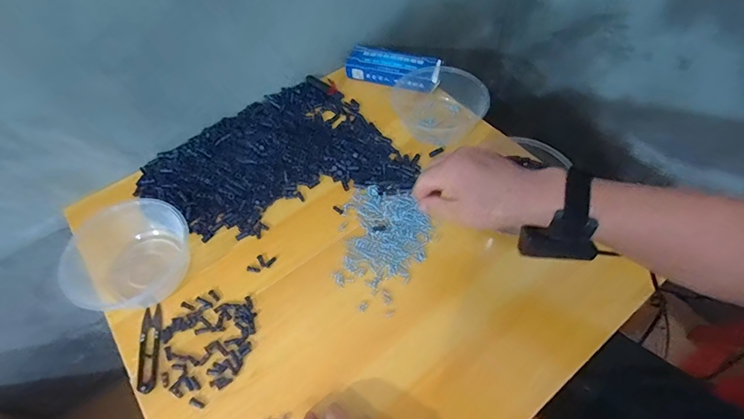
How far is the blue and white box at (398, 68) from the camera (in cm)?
68.4
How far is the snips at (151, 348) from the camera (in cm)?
46.3
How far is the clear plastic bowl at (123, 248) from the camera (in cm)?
48.7
